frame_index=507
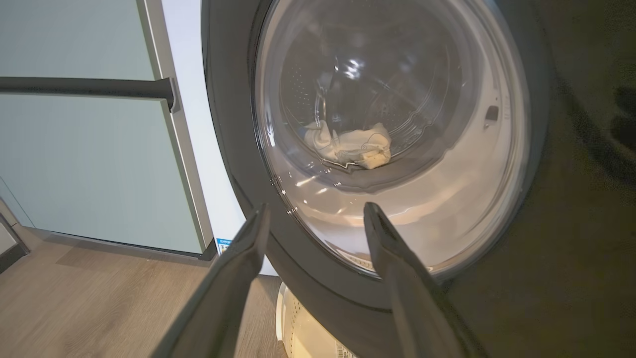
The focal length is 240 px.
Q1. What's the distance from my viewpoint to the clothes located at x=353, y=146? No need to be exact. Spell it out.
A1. five hundred two millimetres

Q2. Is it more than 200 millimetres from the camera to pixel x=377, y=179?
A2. yes

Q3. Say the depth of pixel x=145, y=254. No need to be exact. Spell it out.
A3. seven hundred twenty-one millimetres

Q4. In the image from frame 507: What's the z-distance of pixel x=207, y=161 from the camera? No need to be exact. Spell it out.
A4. four hundred fifty-two millimetres

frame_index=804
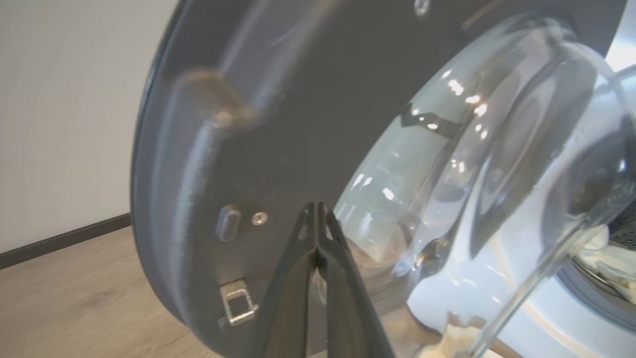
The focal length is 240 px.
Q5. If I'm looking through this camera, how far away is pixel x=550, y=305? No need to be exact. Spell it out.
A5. three hundred ninety-one millimetres

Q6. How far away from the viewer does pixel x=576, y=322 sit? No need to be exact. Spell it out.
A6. three hundred sixty-nine millimetres

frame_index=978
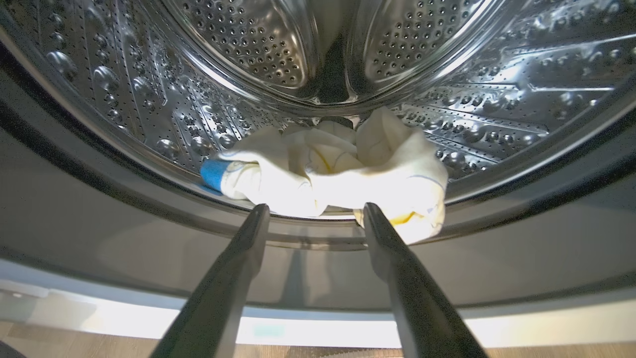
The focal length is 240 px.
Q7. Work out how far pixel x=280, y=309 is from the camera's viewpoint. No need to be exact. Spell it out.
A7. one hundred ninety-one millimetres

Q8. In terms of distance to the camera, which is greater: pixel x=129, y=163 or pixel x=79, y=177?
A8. pixel x=129, y=163

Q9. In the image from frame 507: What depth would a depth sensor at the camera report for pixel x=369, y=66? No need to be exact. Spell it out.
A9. four hundred three millimetres

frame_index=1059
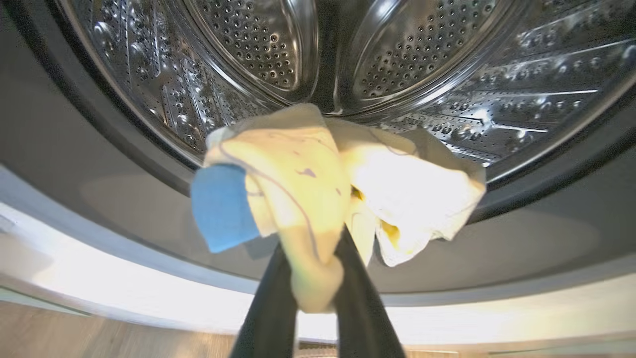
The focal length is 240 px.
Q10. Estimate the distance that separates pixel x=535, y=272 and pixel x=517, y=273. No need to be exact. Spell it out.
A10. nine millimetres

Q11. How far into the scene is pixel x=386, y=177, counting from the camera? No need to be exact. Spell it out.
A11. one hundred twelve millimetres

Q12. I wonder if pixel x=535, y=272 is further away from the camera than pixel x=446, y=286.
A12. no

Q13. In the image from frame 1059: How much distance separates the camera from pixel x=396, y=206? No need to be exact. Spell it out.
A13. one hundred seventeen millimetres

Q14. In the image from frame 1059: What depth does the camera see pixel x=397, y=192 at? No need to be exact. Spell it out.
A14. one hundred thirteen millimetres

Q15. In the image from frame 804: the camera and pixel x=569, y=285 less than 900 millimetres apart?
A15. yes

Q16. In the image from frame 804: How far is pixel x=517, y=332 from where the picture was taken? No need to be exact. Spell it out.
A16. four hundred twenty-eight millimetres

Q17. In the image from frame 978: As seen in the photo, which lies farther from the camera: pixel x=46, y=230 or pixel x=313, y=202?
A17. pixel x=313, y=202

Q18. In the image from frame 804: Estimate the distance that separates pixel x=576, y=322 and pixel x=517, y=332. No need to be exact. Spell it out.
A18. ninety-six millimetres

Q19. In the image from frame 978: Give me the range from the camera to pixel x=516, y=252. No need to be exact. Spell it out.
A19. one hundred forty-four millimetres

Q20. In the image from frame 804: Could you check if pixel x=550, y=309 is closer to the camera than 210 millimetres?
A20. no

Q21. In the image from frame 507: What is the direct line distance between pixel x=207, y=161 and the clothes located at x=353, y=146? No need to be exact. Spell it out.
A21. two hundred eighty-two millimetres

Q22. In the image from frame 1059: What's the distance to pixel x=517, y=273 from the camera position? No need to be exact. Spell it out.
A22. one hundred forty-six millimetres

